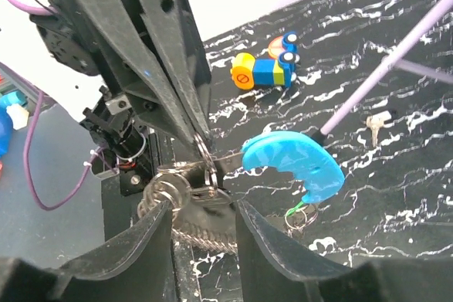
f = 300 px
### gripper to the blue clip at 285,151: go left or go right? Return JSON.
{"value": "right"}

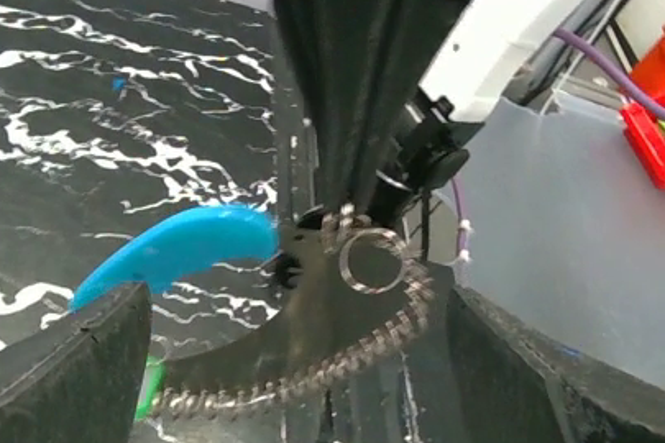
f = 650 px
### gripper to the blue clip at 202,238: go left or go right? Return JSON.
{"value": "left"}

